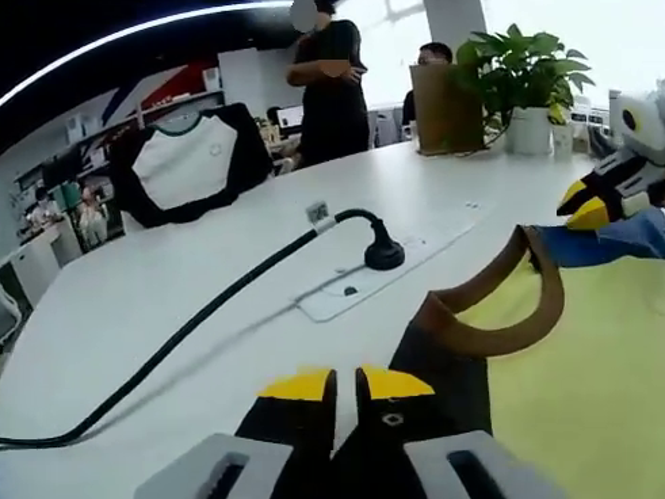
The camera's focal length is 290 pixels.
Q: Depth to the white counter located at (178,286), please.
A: About 11.5 inches
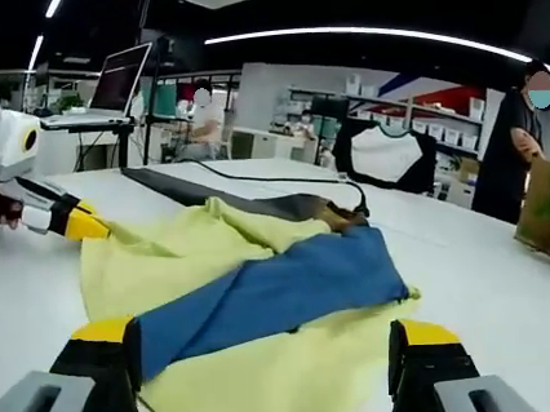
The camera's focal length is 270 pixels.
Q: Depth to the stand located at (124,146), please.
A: About 33.1 inches
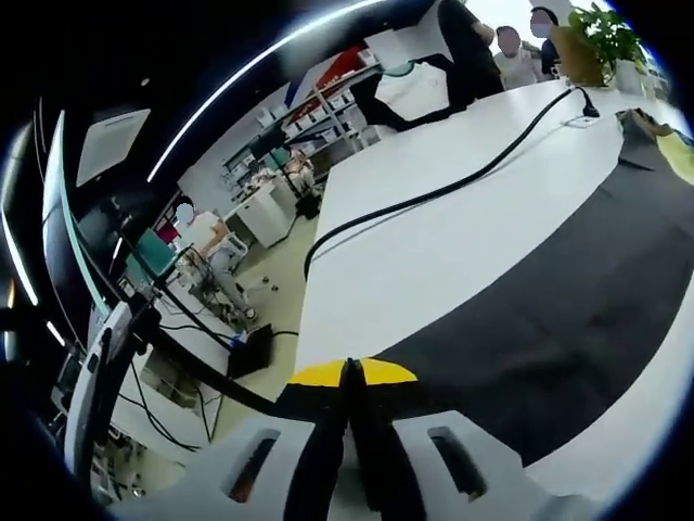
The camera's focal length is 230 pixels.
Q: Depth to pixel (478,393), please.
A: About 2.9 inches
